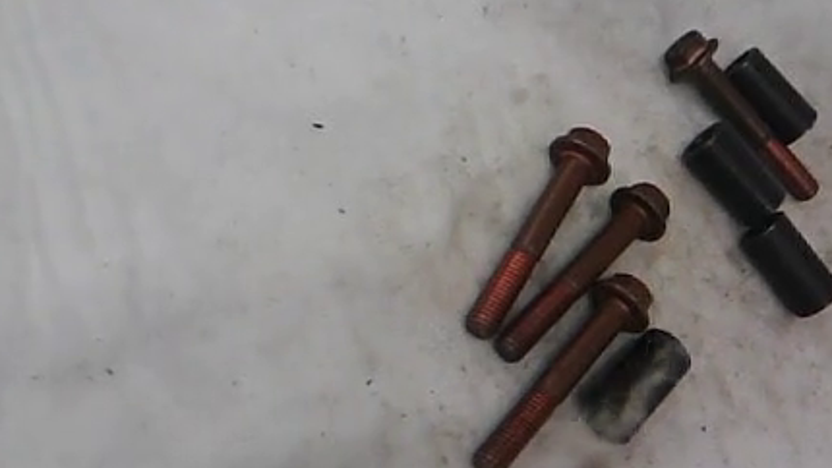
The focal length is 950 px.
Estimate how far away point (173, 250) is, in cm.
23.5
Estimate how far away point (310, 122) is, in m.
0.263
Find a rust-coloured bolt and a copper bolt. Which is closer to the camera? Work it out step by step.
Rust-coloured bolt: at (622, 296), depth ≈ 28.0 cm
Copper bolt: at (689, 58), depth ≈ 32.4 cm
Depths: 28.0 < 32.4
Answer: rust-coloured bolt
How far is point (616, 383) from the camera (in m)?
0.272
